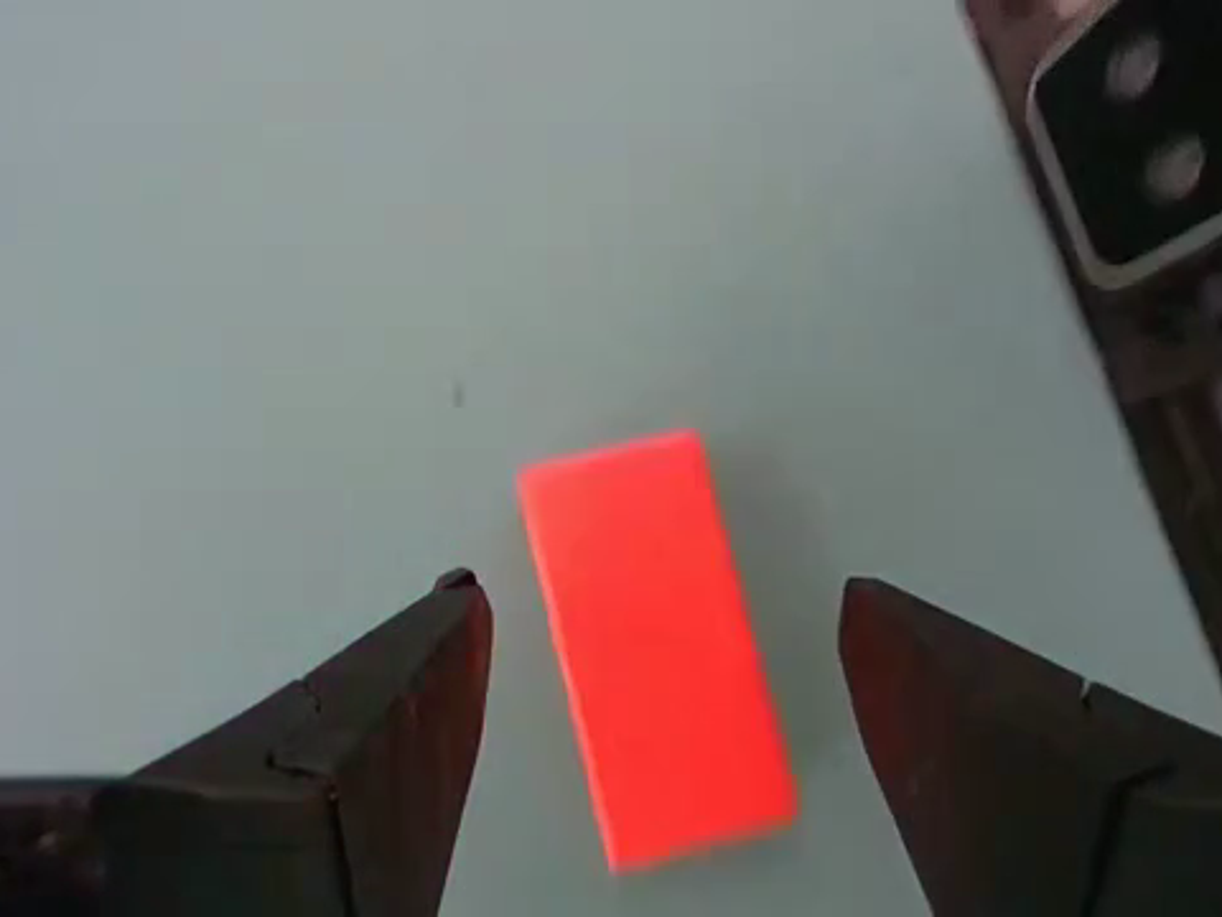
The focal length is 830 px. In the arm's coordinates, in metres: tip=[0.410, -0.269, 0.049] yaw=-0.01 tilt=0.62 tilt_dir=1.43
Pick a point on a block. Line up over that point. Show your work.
Block: pixel (658, 640)
Going straight down, the gripper lands at: (653, 619)
Offset right in the picture ≈ 0.001 m
Offset up in the picture ≈ -0.003 m
Picture right, in the arm's axes = (cos(yaw), sin(yaw)) = (cos(-0.01), sin(-0.01)) = (1.000, -0.010)
Picture up, in the arm's axes = (-sin(yaw), cos(yaw)) = (0.010, 1.000)
Move = offset right * picture right + offset up * picture up = 0.001 * (1.000, -0.010) + (-0.003) * (0.010, 1.000) = (0.001, -0.003) m
Goal = tip + move = (0.410, -0.269) + (0.001, -0.003) = (0.411, -0.272) m
Length of the move = sqrt(0.001^2 + (-0.003)^2) = 0.003 m
Lined up before the move (within 0.02 m)? 0.003 < 0.02, so yes
